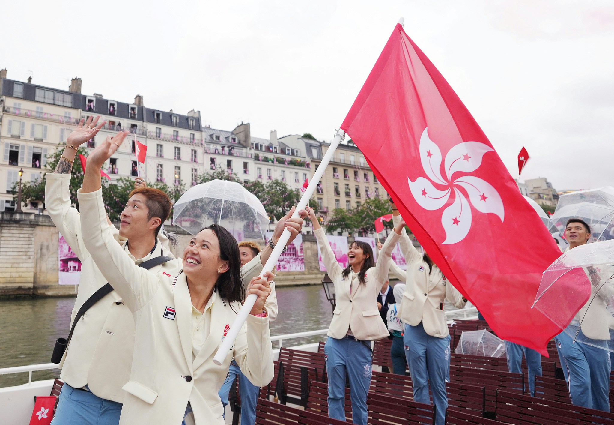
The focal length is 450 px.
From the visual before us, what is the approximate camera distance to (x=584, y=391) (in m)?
4.44

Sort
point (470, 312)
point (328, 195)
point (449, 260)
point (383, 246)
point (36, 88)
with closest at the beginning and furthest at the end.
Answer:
1. point (449, 260)
2. point (383, 246)
3. point (470, 312)
4. point (36, 88)
5. point (328, 195)

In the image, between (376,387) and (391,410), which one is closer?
(391,410)

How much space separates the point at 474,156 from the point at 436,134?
0.32 meters

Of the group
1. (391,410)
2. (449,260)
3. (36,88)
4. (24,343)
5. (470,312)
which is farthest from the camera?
(36,88)

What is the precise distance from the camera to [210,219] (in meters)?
5.32

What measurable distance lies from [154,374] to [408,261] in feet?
13.1

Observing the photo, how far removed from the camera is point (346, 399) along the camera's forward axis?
15.0ft

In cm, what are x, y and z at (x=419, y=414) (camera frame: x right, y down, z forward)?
(93, 167, 368)

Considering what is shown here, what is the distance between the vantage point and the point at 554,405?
371 centimetres

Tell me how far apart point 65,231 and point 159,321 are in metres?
1.10

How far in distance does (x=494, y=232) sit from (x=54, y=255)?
3406 cm

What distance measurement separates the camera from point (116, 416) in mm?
2387

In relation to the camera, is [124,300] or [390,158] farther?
[390,158]

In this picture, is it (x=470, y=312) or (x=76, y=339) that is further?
(x=470, y=312)

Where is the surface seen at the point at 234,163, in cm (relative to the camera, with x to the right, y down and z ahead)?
(-865, -584, 5347)

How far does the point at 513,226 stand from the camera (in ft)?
10.4

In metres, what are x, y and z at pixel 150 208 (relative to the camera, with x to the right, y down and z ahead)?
(-1.02, -0.03, 2.92)

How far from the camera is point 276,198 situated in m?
46.5

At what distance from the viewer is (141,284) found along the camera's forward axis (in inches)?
88.4

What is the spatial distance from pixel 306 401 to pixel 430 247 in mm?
3114

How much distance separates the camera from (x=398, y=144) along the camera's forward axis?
10.9 feet

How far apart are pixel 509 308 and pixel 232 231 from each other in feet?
10.9
